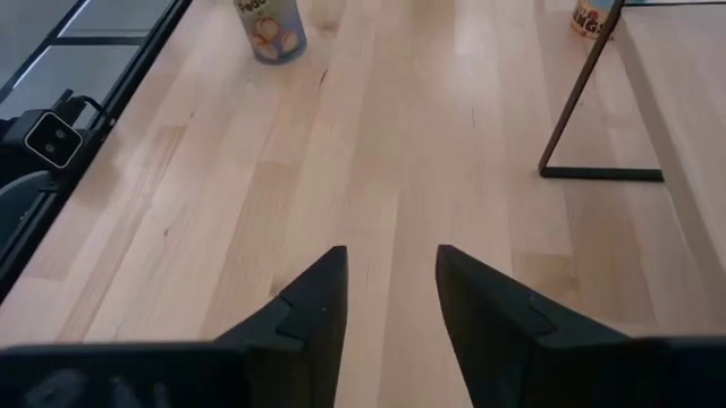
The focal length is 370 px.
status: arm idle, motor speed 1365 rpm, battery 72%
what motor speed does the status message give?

the motor speed is given as 1365 rpm.

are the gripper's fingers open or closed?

open, with a gap between

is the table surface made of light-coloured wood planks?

yes, it's a pale wooden surface with visible plank seams.

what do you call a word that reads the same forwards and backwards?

a palindrome

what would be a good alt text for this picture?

black gripper over a pale wooden table

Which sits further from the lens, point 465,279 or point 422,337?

point 422,337

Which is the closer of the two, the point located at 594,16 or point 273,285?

point 273,285

